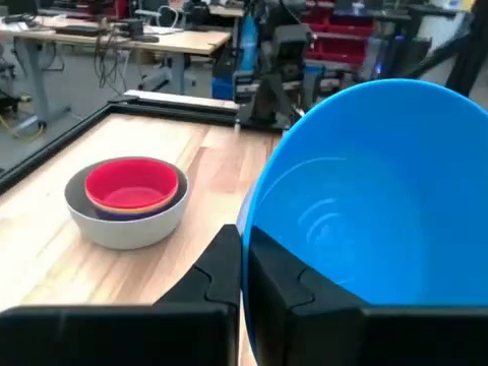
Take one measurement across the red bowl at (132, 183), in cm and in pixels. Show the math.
True size ≈ 12.0 cm
Edges: (85, 188), (176, 180)
Size in pixels = √((176 - 85)² + (188 - 180)²) = 91 px
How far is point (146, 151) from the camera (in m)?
0.66
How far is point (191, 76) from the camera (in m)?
3.49
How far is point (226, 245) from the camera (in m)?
0.09
